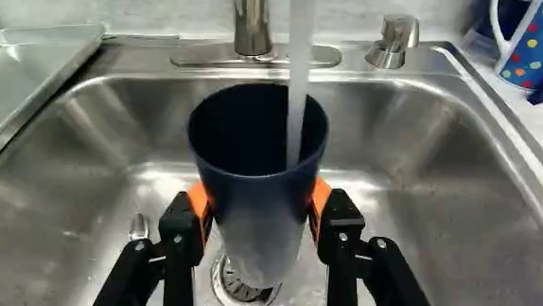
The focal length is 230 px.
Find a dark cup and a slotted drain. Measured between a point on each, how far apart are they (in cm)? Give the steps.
Dark cup: pixel (254, 223), depth ≈ 12.1 cm
Slotted drain: pixel (237, 297), depth ≈ 33.8 cm
Offset in the image plane ≈ 19.4 cm
Depth offset = 33.8 - 12.1 = 21.7 cm
Straight-line distance = √(offset in the image plane² + depth offset²) = √(19.4² + 21.7²) = 29.1 cm
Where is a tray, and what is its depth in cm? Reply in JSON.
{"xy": [13, 73], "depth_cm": 34.5}
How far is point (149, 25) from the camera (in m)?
0.396
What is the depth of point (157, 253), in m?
0.120
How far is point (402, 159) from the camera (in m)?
0.349
